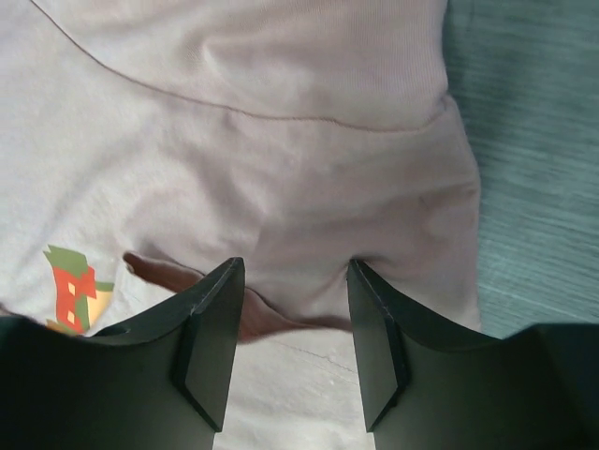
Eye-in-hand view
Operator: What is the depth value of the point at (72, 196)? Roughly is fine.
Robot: About 8 inches
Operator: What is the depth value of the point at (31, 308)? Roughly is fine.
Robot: About 10 inches
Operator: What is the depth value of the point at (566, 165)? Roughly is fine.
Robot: About 5 inches
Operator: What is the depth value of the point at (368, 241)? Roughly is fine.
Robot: About 6 inches
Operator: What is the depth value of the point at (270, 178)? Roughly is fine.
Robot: About 6 inches
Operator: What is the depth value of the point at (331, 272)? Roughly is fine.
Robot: About 6 inches
